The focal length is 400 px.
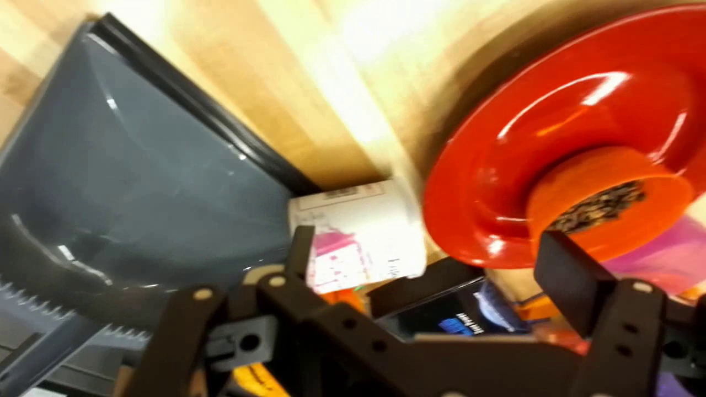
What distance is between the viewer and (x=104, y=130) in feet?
0.865

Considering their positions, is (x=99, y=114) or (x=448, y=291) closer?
(x=99, y=114)

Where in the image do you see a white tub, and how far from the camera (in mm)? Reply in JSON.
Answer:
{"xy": [366, 231], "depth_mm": 282}

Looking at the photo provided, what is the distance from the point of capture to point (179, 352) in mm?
89

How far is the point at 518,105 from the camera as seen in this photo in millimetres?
277

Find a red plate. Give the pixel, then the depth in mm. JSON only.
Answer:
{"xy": [474, 165], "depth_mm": 319}

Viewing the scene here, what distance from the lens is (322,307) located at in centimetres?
10.4

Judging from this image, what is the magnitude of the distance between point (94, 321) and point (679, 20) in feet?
1.397

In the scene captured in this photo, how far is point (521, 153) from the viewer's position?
1.052 ft

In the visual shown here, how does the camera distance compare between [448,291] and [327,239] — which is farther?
[448,291]

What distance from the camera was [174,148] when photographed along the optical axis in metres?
0.279

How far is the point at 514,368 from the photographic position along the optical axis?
88mm

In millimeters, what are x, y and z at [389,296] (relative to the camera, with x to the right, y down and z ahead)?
(39, 108, 448)

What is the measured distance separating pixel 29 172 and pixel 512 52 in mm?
328

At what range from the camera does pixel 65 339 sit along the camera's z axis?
0.292 m

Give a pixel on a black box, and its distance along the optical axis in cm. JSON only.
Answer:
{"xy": [446, 314], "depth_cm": 44.1}

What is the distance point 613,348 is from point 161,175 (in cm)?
29.1

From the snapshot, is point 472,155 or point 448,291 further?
point 448,291

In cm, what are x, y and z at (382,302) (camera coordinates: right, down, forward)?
(3.2, 11.6, 44.9)

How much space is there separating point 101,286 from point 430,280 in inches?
12.03

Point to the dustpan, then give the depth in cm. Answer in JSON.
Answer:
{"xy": [149, 165], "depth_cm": 28.8}
